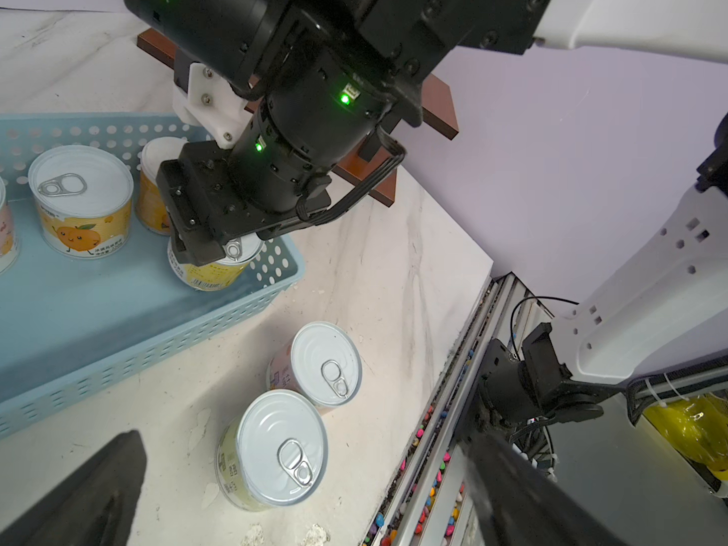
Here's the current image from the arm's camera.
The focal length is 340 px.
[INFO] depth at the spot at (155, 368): 27.5 cm
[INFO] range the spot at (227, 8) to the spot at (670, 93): 64.3 cm
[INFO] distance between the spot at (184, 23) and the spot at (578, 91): 62.5 cm
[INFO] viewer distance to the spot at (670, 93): 54.0 cm
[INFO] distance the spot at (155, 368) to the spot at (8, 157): 20.6 cm
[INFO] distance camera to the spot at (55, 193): 23.4 cm
